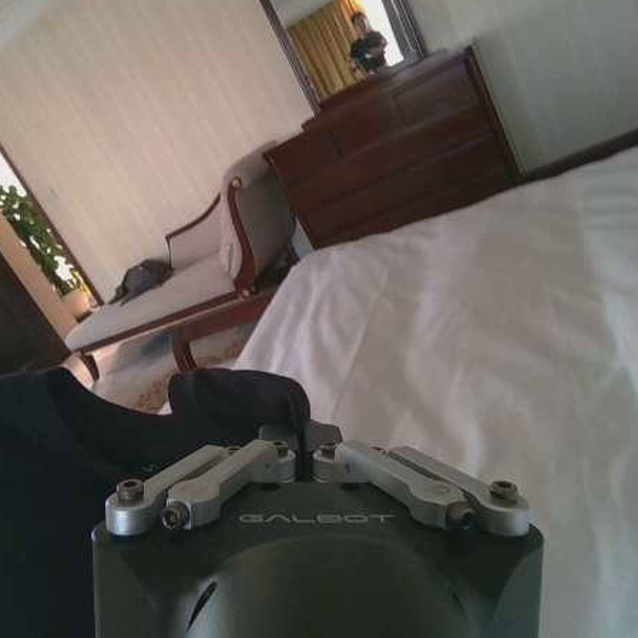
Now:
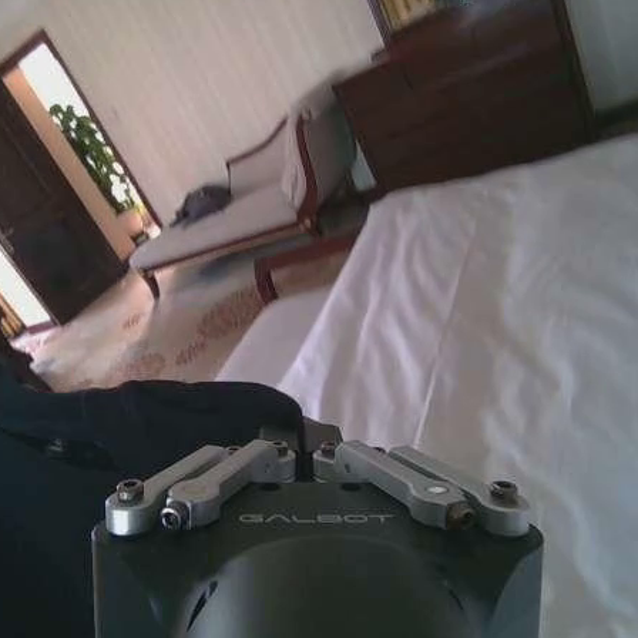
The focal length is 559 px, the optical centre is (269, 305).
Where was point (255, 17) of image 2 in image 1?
[188, 94]
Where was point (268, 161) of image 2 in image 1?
[207, 233]
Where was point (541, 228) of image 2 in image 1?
[453, 273]
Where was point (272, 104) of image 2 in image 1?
[209, 177]
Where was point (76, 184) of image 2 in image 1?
[16, 265]
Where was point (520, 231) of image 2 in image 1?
[432, 278]
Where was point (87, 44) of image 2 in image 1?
[23, 124]
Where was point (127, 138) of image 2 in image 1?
[66, 217]
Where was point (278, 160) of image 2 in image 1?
[217, 231]
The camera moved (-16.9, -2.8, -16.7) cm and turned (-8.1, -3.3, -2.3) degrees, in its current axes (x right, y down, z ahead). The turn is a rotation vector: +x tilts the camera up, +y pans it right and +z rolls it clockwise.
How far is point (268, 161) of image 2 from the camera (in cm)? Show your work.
Match in image 1: (207, 233)
Lens distortion: small
Corrected for the turn = (207, 233) rotated by (8.1, 3.3, 2.3) degrees = (243, 149)
Parallax in x = 243 - 268 = -25 px
Pixels from centre = 243 - 269 = -26 px
Depth = (focal length × move right - pixels from centre × move ahead) / parallax = (559 × (-16.9) - (-26) × (-16.7)) / (-25) = (-9447.1 - 434.2) / (-25) = -9881.3 / (-25) = 395.3 cm
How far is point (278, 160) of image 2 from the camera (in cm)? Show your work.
Match in image 1: (217, 231)
Lens distortion: small
Corrected for the turn = (217, 231) rotated by (8.1, 3.3, 2.3) degrees = (253, 147)
Parallax in x = 253 - 278 = -25 px
Pixels from centre = 253 - 269 = -16 px
Depth = (focal length × move right - pixels from centre × move ahead) / parallax = (559 × (-16.9) - (-16) × (-16.7)) / (-25) = (-9447.1 - 267.2) / (-25) = -9714.3 / (-25) = 388.6 cm
